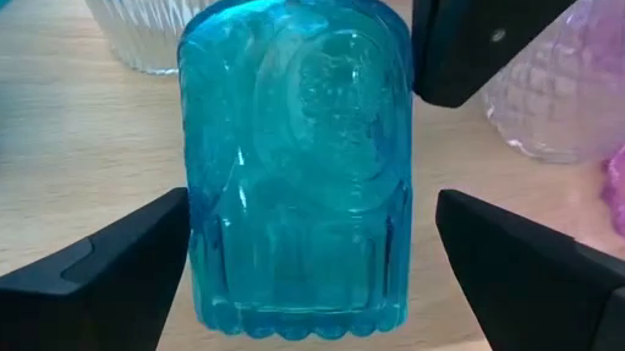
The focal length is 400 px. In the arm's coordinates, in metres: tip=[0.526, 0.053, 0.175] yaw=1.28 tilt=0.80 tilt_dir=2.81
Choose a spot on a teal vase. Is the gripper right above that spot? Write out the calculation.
Teal vase: at (296, 155)
Spot straight below the gripper: (314, 203)
Error right in the picture ≈ -0.007 m
Error up in the picture ≈ 0.003 m
Picture right, in the arm's axes = (cos(yaw), sin(yaw)) = (cos(1.28), sin(1.28)) = (0.287, 0.958)
Picture up, in the arm's axes = (-sin(yaw), cos(yaw)) = (-0.958, 0.287)
Move = error right * picture right + error up * picture up = -0.007 * (0.287, 0.958) + 0.003 * (-0.958, 0.287) = (-0.005, -0.006) m
Goal = tip + move = (0.526, 0.053) + (-0.005, -0.006) = (0.521, 0.047) m
Length of the move = sqrt((-0.005)^2 + (-0.006)^2) = 0.008 m
Lined up (within 0.02 m)? 0.008 < 0.02, so yes
